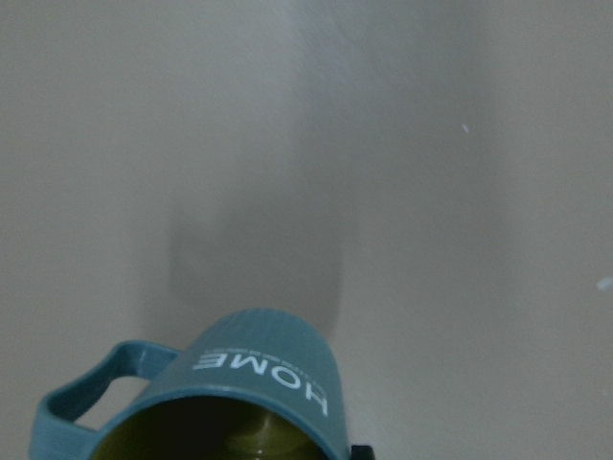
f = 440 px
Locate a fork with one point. I don't see a fork.
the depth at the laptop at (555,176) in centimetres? I can't spot any laptop.
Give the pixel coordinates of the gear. I'd need a view that shows the gear, and this one doesn't.
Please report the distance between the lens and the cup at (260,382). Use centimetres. ~12.5 centimetres.
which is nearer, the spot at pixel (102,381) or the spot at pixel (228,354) The spot at pixel (228,354).
